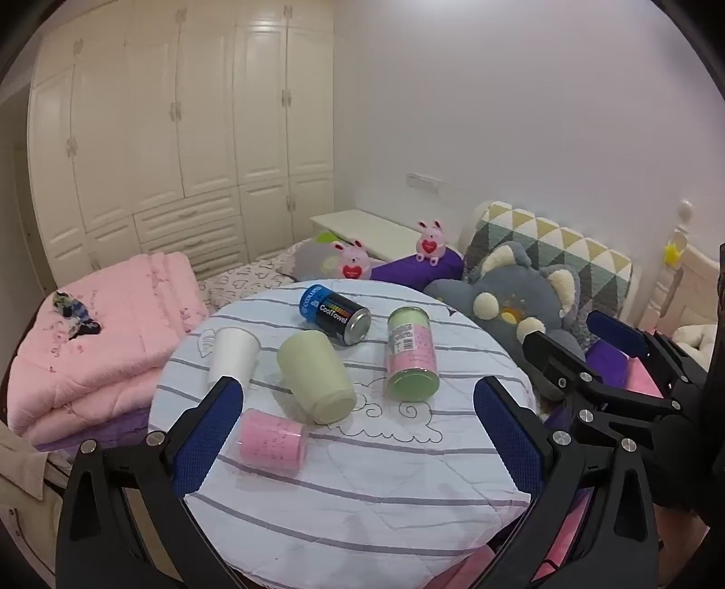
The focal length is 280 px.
Is point (233,202) or the round table at (362,520) the nearer one?
Answer:
the round table at (362,520)
Compute the depth of the pale green matte cup at (316,376) in camera coordinates.
Answer:
approximately 30.8 cm
How far would I have to move to get from point (424,325) to the round table at (362,520) in a straight line?
Answer:
approximately 27.1 cm
Is the separation between point (330,501) and the camera under 10 cm?
Answer:
no
